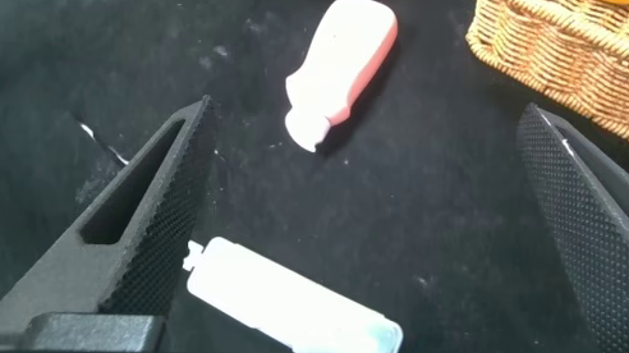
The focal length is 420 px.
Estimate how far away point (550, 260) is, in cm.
22.4
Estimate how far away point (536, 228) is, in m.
0.232
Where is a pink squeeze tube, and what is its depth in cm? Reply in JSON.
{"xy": [357, 30], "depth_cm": 29.0}
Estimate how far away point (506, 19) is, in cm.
24.7
